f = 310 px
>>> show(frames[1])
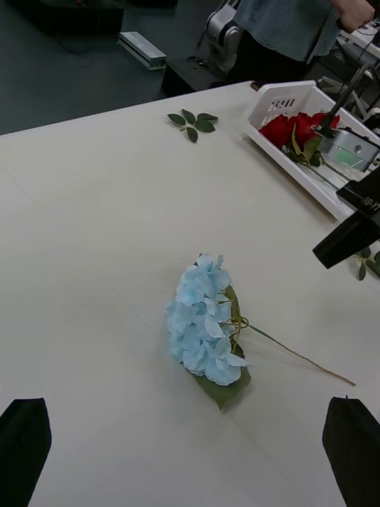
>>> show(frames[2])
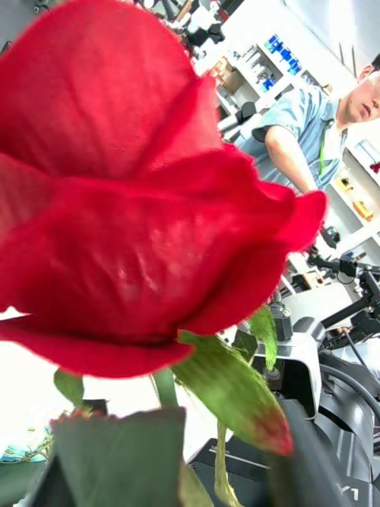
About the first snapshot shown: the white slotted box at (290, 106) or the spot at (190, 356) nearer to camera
The closer one is the spot at (190, 356).

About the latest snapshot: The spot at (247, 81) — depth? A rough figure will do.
The depth is 218in.

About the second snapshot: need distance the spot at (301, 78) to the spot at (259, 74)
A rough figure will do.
That's roughly 45in.

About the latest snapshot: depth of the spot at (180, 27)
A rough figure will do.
142in.

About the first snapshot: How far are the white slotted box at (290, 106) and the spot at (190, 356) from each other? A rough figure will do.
They're about 29in apart.

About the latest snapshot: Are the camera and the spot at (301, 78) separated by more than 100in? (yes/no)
Yes

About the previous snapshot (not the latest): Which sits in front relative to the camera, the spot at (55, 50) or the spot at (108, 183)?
The spot at (108, 183) is nearer the lens.

